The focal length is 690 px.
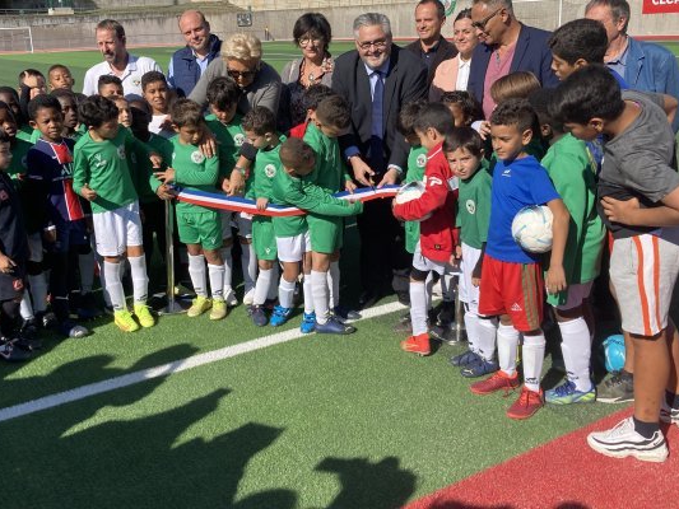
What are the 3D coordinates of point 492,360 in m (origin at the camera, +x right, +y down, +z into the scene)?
(1.04, 0.73, 4.73)

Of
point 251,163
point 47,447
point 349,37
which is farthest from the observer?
point 349,37

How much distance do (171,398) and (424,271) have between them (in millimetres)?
2004

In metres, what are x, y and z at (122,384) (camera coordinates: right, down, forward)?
(-1.48, 0.89, 4.66)

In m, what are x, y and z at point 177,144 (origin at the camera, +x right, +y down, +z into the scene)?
(-1.34, -0.91, 5.65)

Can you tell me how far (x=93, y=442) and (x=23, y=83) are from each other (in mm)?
4875

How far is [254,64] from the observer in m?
5.76

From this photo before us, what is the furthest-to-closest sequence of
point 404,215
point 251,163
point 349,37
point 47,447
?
point 349,37, point 251,163, point 404,215, point 47,447

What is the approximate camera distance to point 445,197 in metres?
4.72

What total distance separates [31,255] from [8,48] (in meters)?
54.6

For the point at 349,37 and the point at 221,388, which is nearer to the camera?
the point at 221,388

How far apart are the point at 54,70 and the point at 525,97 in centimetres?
521

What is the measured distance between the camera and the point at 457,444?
12.7ft

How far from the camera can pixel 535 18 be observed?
143 ft

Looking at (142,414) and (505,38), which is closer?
(142,414)

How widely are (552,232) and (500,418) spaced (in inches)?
46.4

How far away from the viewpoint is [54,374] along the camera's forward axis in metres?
4.83

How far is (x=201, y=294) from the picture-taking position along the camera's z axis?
5960 millimetres

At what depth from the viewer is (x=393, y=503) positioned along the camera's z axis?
3418 mm

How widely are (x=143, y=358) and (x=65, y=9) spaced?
77.5 meters

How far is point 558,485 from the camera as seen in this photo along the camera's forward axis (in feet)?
11.5

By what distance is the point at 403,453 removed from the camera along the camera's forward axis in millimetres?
3794

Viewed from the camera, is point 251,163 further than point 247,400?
Yes
